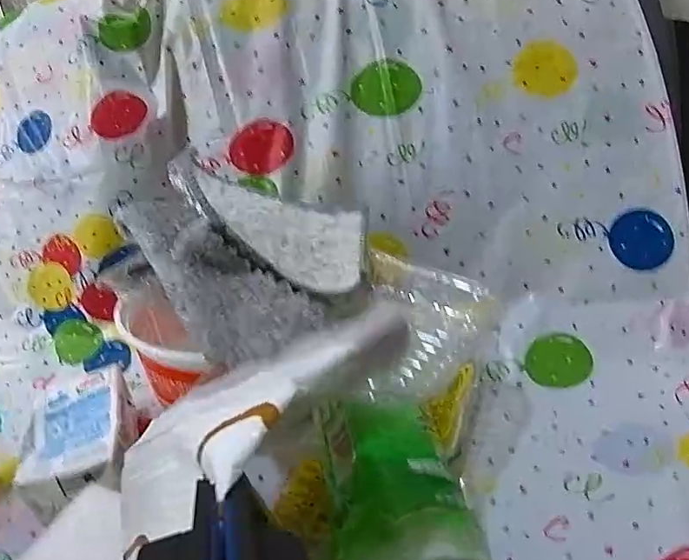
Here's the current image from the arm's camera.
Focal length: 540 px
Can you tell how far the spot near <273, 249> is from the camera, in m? 0.298 metres.
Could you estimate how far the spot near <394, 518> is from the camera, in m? 0.190 metres.
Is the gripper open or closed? Closed on a white item
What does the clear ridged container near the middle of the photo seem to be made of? It seems to be made of thin, transparent plastic.
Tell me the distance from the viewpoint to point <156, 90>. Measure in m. 0.388 metres.
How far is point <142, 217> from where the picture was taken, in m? 0.310 metres.
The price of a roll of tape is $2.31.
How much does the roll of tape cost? The roll of tape costs $2.31.
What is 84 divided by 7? 84 divided by 7 is 12.
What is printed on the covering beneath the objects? It is printed with colourful balloons, curly squiggles and small dots.
